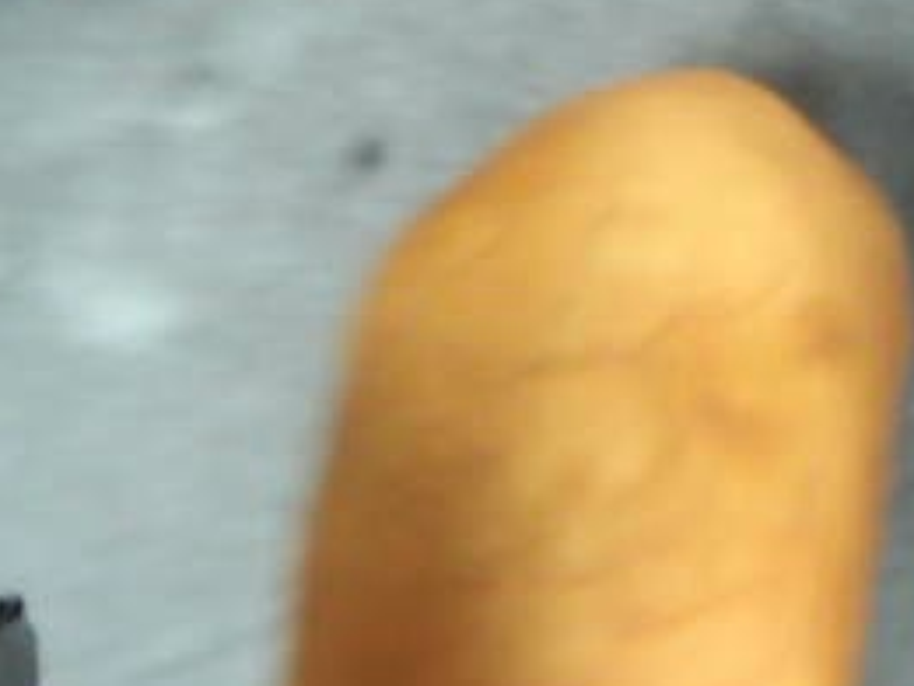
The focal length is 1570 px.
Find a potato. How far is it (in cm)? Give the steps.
Position in the image: (597, 533)
Opposite edges: (313, 515), (865, 611)
Apparent span = sqrt((865 - 313)**2 + (611 - 515)**2) = 560 px
Physical span ~ 5.1 cm
Distance from the camera = focal length * physical span / apparent span = 1570 * 5.1 / 560 = 14.3 cm
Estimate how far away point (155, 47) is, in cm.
19.7
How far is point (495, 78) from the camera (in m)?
0.190
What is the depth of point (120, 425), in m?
0.194
